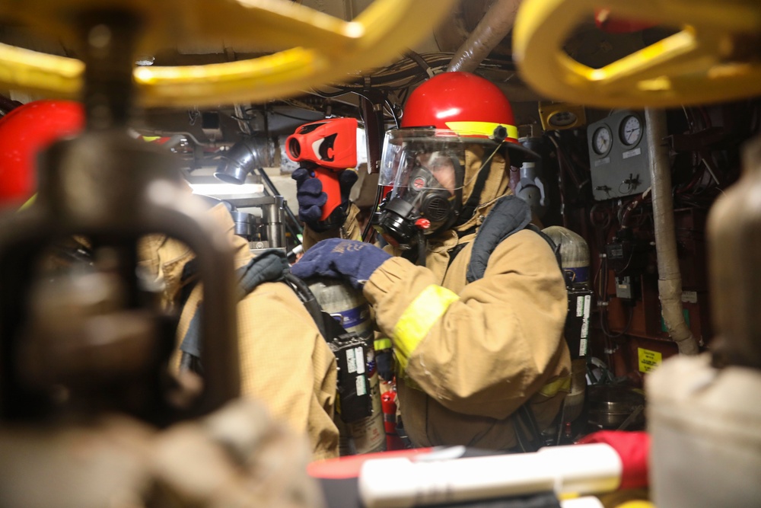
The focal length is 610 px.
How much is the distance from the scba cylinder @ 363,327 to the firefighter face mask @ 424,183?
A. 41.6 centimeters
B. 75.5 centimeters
A
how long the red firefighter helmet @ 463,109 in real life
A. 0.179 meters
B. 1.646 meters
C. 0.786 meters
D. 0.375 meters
D
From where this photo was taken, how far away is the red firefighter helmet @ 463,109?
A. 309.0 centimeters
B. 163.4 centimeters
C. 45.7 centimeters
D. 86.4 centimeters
B
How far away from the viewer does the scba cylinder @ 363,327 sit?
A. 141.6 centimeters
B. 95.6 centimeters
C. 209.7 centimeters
A
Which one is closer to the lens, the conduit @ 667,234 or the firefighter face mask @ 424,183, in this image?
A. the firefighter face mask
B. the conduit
A
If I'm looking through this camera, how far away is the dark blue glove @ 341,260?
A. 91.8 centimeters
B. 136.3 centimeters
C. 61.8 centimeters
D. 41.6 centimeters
B
